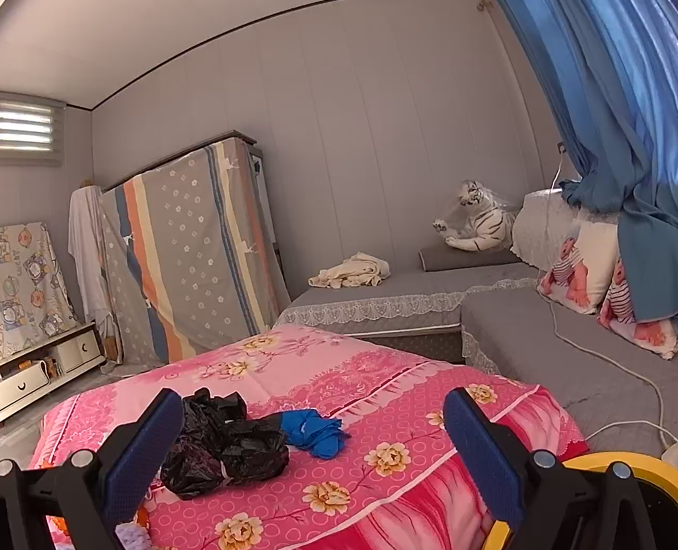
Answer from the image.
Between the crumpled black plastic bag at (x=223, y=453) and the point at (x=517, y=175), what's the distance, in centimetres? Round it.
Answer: 267
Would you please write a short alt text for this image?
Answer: A robot gripper in front of a pink floral bed in a grey-walled room.
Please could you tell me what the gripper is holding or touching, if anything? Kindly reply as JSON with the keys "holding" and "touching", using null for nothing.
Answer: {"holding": null, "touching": null}
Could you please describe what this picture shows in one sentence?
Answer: A two-jawed gripper faces a bed with a pink floral cover and crumpled black and blue items on it, in a grey-walled room with grey-covered seating, a stuffed white tiger and blue curtains.
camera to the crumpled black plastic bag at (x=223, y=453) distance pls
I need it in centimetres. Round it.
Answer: 27
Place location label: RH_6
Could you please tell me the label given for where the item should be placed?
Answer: The label given for the place location is RH_6.
